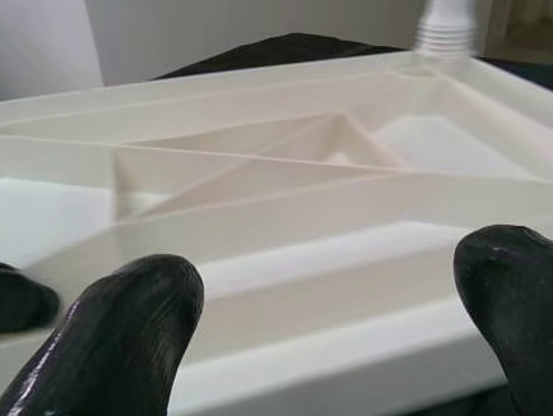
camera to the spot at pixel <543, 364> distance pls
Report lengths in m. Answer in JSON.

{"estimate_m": 0.072}

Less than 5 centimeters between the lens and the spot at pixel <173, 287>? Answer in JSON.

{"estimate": false}

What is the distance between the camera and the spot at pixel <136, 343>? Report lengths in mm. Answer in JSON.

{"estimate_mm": 71}

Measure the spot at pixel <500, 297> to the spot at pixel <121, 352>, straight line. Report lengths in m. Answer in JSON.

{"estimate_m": 0.060}

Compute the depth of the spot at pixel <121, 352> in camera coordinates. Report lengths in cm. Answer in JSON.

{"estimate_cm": 6.8}

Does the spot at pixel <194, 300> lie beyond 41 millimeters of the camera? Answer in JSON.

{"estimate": true}

